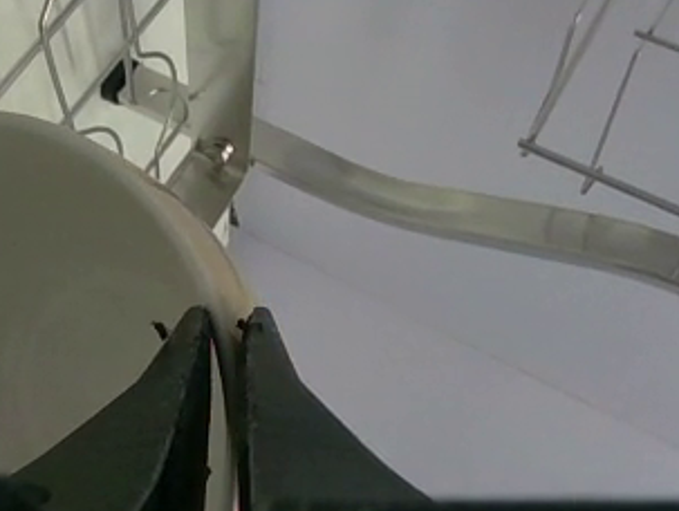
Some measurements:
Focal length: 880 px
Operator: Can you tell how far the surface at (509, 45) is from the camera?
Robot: 18.9in
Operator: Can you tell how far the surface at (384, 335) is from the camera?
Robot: 33.5in
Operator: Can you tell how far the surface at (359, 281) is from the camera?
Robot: 33.1in
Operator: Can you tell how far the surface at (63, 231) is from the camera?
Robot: 7.6in
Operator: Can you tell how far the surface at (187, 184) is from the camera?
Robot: 15.5in
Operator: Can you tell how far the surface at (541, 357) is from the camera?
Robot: 31.8in
